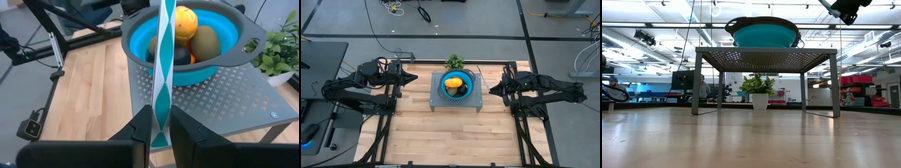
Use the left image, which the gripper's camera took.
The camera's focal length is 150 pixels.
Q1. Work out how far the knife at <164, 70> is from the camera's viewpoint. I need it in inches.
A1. roughly 3.8 in

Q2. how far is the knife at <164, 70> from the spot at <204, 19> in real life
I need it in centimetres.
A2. roughly 25.9 cm

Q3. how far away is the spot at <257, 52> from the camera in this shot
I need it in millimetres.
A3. roughly 180 mm

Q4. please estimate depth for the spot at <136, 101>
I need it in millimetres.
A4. roughly 271 mm

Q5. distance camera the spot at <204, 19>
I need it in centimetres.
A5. roughly 30.1 cm

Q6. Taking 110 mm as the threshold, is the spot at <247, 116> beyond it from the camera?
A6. yep

